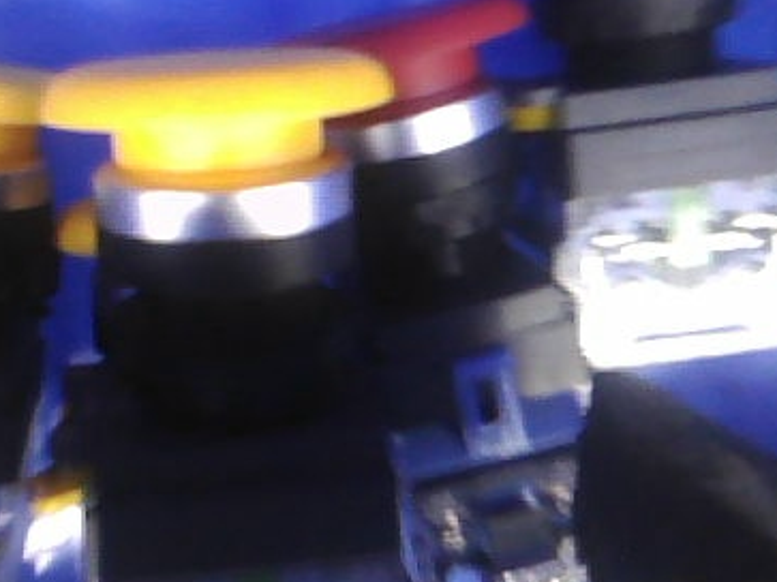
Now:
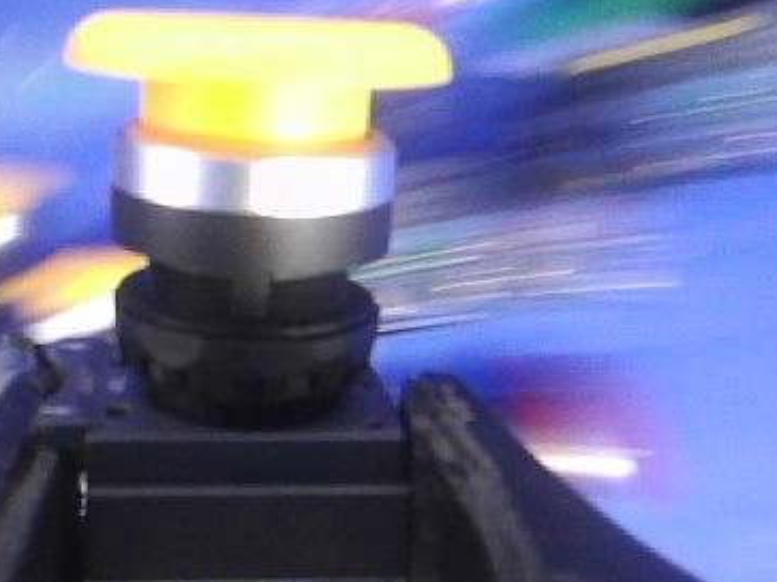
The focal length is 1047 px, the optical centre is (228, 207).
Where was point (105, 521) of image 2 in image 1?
moved
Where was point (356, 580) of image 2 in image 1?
moved
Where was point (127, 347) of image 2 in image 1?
on the gripper
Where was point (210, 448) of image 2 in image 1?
moved
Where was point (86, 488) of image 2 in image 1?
on the gripper
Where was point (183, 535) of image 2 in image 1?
moved
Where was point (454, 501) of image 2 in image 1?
on the gripper
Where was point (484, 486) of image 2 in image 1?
on the gripper
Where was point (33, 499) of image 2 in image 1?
on the gripper
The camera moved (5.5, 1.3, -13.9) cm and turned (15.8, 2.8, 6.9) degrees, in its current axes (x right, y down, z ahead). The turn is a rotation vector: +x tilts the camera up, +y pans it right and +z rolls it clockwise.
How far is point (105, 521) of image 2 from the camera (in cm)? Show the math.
Match in image 1: it moved, so can't triangulate
Estimated depth ≈ 10.3 cm
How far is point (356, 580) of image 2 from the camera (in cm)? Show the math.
Match in image 1: it moved, so can't triangulate
Estimated depth ≈ 10.5 cm
